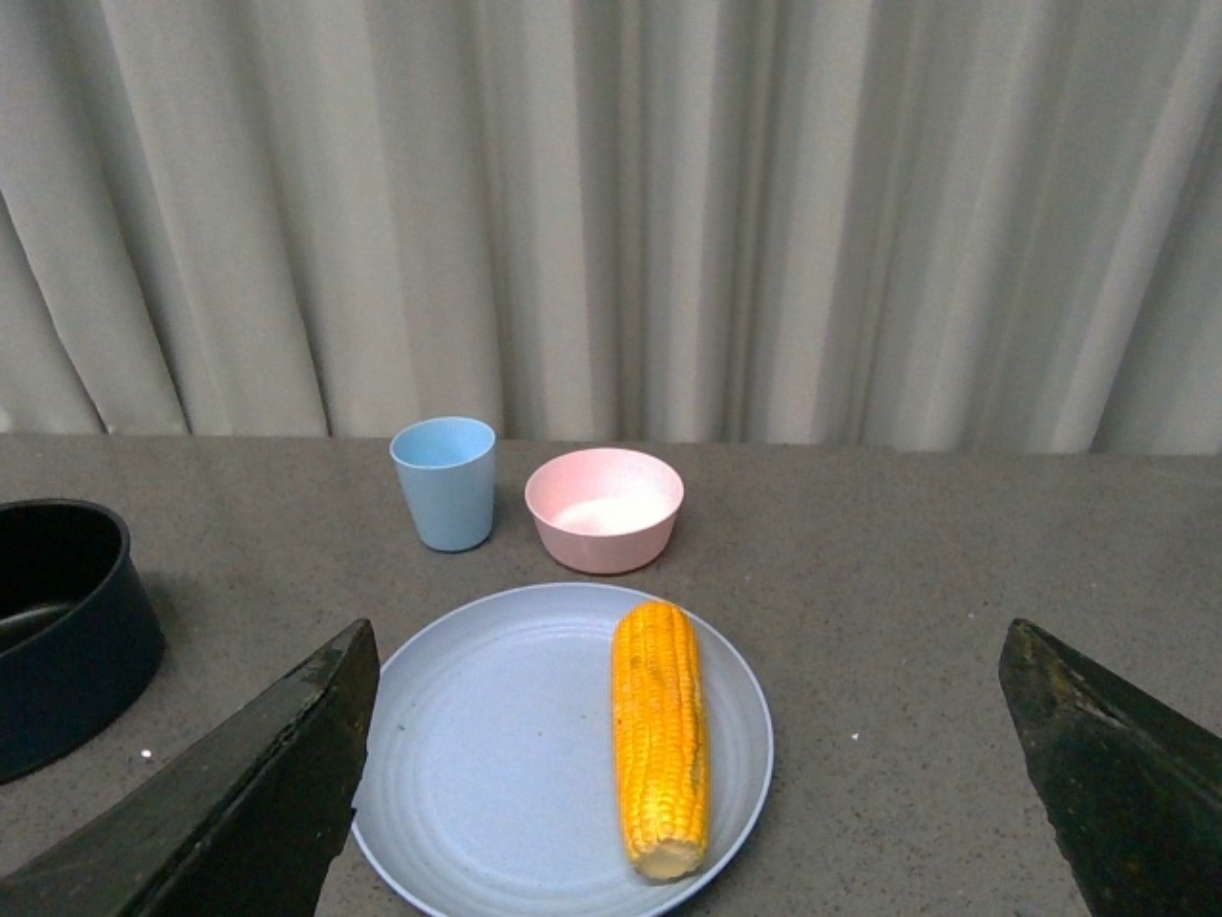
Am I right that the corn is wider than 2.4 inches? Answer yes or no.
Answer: no
